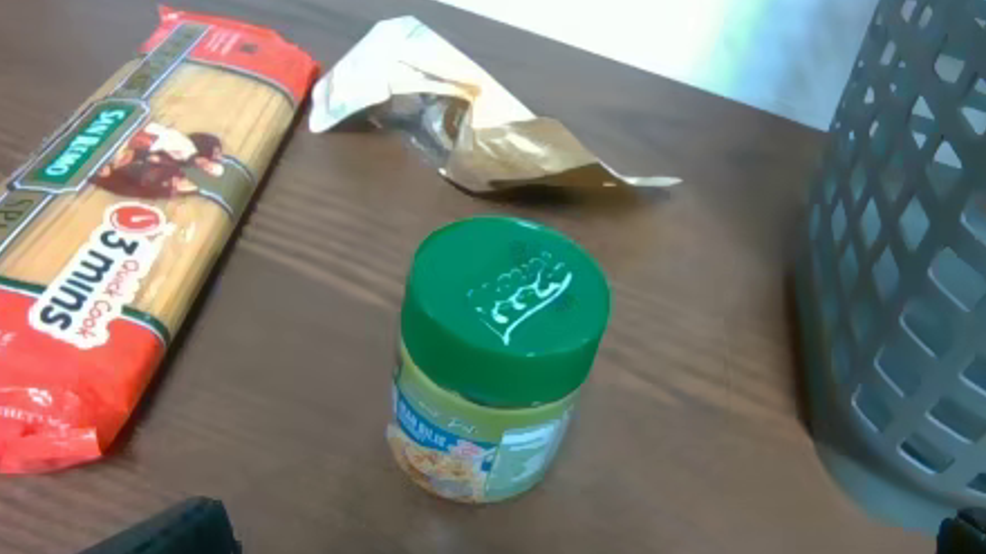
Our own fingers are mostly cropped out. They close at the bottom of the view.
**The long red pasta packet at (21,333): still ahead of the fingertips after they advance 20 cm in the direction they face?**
No.

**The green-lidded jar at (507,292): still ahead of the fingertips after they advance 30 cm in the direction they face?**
No.

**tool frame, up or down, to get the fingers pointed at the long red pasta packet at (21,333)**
down

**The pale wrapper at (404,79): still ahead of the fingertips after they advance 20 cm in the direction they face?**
Yes.

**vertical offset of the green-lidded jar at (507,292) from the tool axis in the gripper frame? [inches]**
1.2 down

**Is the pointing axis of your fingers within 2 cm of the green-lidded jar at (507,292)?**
No.

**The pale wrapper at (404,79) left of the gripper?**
Yes.

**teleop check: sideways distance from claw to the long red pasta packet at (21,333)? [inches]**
7.2 to the left

